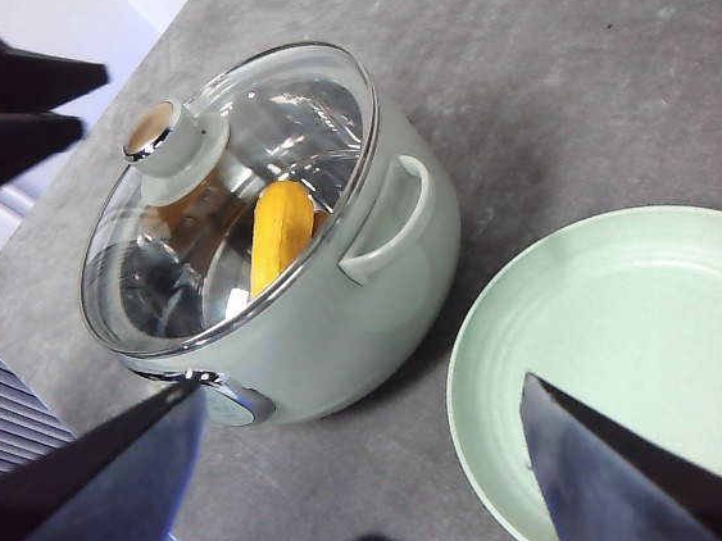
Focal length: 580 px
Find out if the corn seen at (280, 233) is farther than 170mm from the camera
Answer:
Yes.
Tell me if pixel (309, 48) is farther away than the plate seen at (623, 342).
Answer:
Yes.
How much farther than pixel (37, 359) is pixel (163, 28) from the camera (mm)? Just the number.
Answer:
405
Pixel (486, 41) vs pixel (299, 287), which is nearer the lens?
Answer:
pixel (299, 287)
How far off is pixel (481, 507) from whoever took this picture (mm)? Just the number.
Answer:
322
Are the camera and pixel (693, 223) separated by more than 200mm?
Answer:
Yes.
